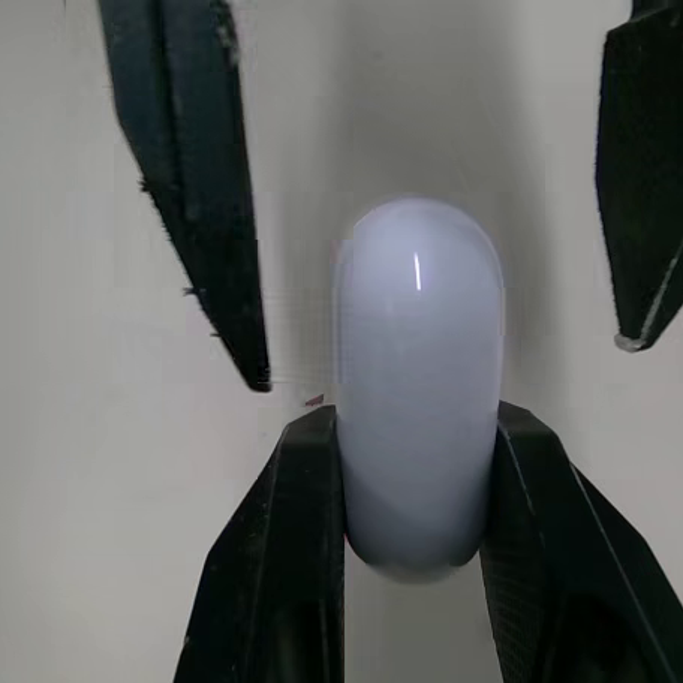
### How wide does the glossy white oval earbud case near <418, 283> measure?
2.1 cm

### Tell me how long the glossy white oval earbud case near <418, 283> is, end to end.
4.9 cm

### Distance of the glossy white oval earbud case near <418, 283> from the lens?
7.0 cm

